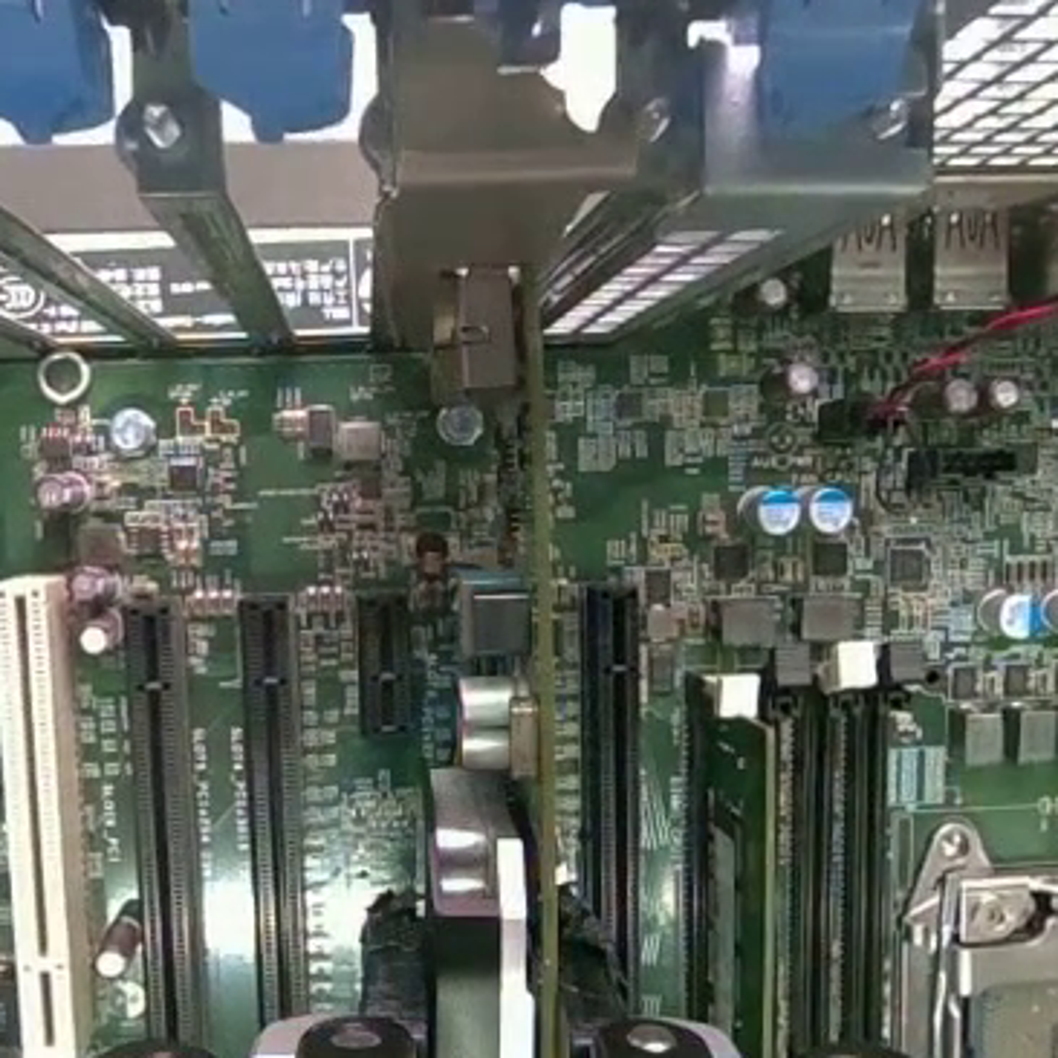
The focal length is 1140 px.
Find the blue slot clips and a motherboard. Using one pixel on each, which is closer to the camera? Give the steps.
Blue slot clips: pixel (273, 7), depth ≈ 8.0 cm
Motherboard: pixel (949, 556), depth ≈ 21.1 cm
Compare the depths: 8.0 < 21.1
Answer: blue slot clips
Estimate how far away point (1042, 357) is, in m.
0.207
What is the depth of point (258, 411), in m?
0.203
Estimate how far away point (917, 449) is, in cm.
20.3
